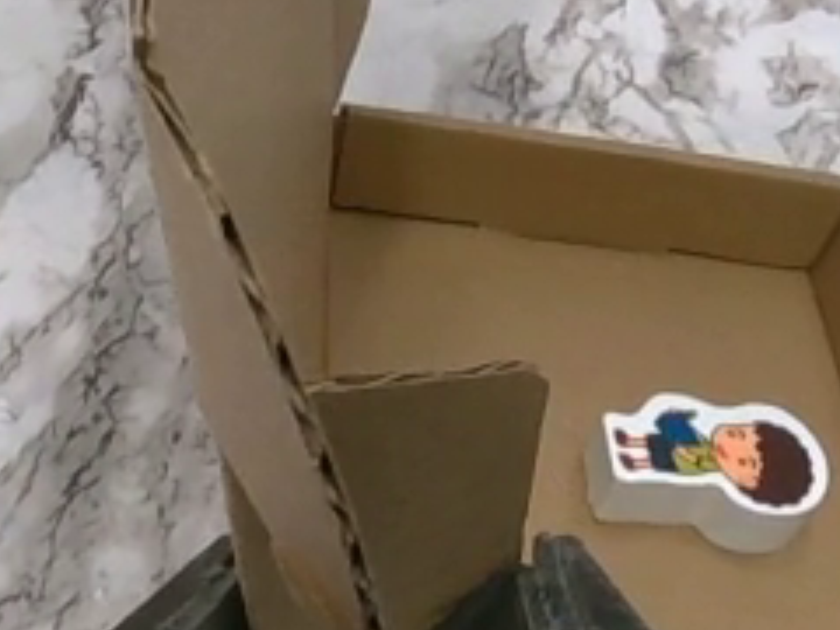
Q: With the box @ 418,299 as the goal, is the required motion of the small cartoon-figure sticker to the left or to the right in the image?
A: left
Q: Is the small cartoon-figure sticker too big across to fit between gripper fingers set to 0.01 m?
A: yep
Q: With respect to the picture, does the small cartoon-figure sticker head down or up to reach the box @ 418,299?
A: up
